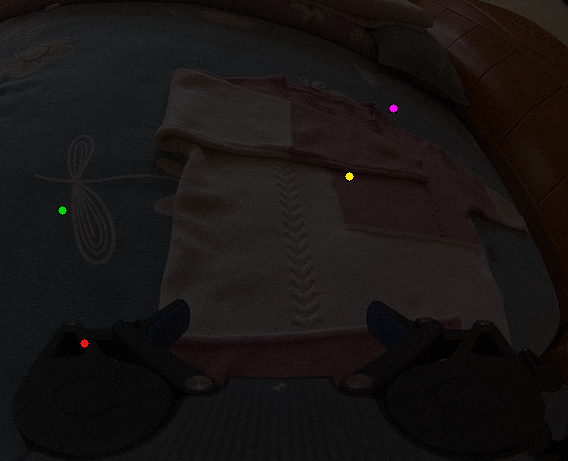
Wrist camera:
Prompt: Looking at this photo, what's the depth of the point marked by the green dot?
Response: roughly 15.9 centimetres

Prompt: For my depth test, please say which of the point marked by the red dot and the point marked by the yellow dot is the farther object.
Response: the point marked by the yellow dot

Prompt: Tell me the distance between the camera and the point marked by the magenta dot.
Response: roughly 53.2 centimetres

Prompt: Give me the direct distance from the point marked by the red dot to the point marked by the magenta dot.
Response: roughly 64.0 centimetres

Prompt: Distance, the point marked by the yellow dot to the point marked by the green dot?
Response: roughly 29.0 centimetres

